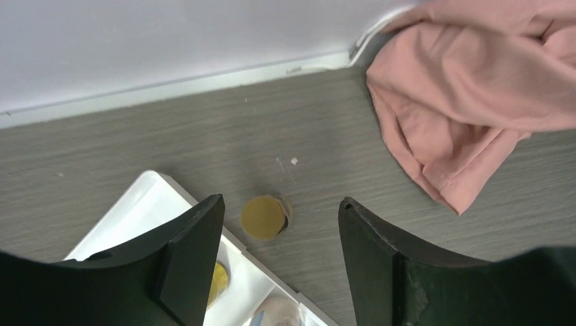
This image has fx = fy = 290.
- Farther one, the white tray at <146, 200> or the spot at <424, 249>?
[1] the spot at <424, 249> [2] the white tray at <146, 200>
- 2
- Say whether the spot at <39, 174> is located less than 30 in from the camera that shot this.
[1] Yes [2] No
- 1
- From where this photo was taken, how far away is the spot at <253, 187>?
[1] 20.8 in [2] 13.7 in [3] 31.6 in [4] 9.0 in
- 2
